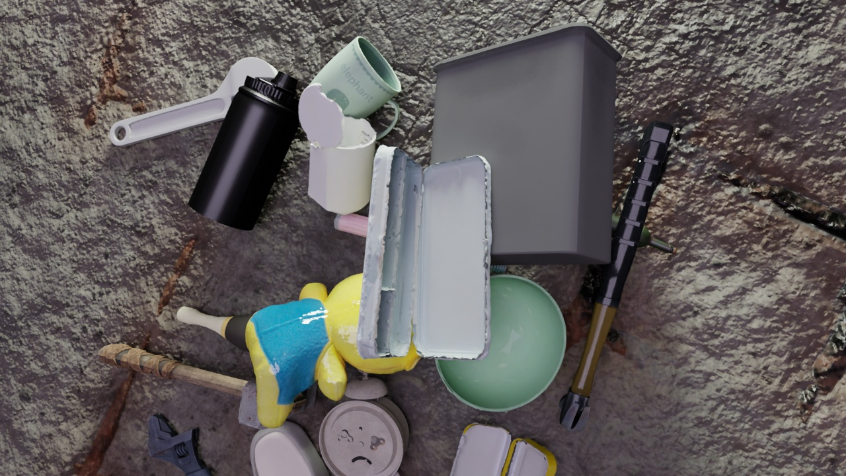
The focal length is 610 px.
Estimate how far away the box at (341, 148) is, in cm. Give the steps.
Opposite edges: (318, 83), (334, 213)
Real span across the view ≈ 15.2 cm
Span in the image = sqrt((334 - 318)^2 + (213 - 83)^2) = 131 px
Depth = focal length * real span / span in the image = 610 * 15.2 / 131 = 70.8 cm
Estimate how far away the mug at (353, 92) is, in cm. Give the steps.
Opposite edges: (329, 60), (395, 125)
Real span across the view ≈ 11.5 cm
Span in the image = sqrt((395 - 329)^2 + (125 - 60)^2) = 93 px
Depth = focal length * real span / span in the image = 610 * 11.5 / 93 = 75.4 cm
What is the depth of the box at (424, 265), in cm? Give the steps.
Opposite edges: (387, 145), (382, 357)
Real span across the view ≈ 20.6 cm
Span in the image = sqrt((387 - 382)^2 + (357 - 145)^2) = 212 px
Depth = focal length * real span / span in the image = 610 * 20.6 / 212 = 59.3 cm
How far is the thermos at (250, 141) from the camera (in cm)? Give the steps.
Opposite edges: (283, 72), (217, 222)
Real span across the view ≈ 20.8 cm
Span in the image = sqrt((283 - 217)^2 + (222 - 72)^2) = 164 px
Depth = focal length * real span / span in the image = 610 * 20.8 / 164 = 77.4 cm
